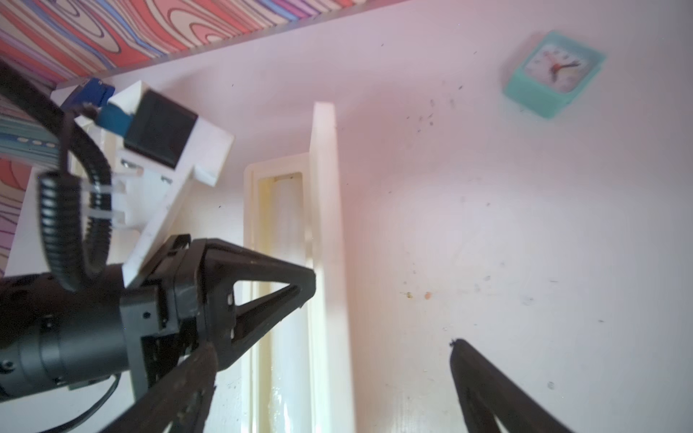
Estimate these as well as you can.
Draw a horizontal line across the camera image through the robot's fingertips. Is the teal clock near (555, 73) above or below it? above
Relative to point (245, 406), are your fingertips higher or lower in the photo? higher
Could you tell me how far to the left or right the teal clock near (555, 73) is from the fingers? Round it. 24 centimetres right
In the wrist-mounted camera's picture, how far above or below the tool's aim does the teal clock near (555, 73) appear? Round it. 10 centimetres up
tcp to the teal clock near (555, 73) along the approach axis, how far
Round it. 25 centimetres
